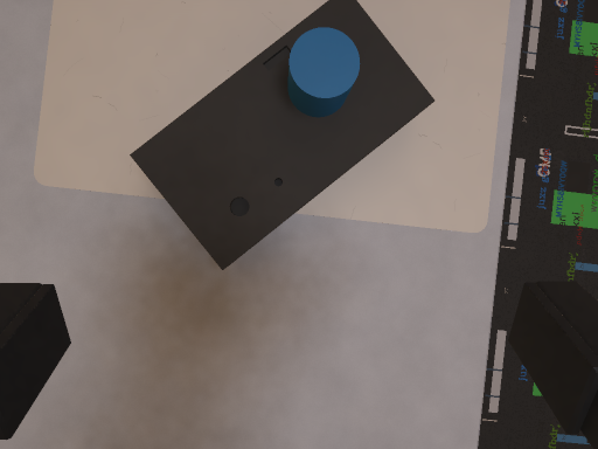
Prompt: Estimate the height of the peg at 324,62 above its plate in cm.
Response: 4.3 cm

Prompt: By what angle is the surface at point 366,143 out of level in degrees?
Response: 0 deg

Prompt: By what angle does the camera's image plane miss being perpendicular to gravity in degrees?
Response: 3 deg

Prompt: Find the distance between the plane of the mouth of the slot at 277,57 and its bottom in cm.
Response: 0.4 cm

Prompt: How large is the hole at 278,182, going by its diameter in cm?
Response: 0.5 cm

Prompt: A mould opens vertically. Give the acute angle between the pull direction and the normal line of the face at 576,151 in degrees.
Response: 0 deg

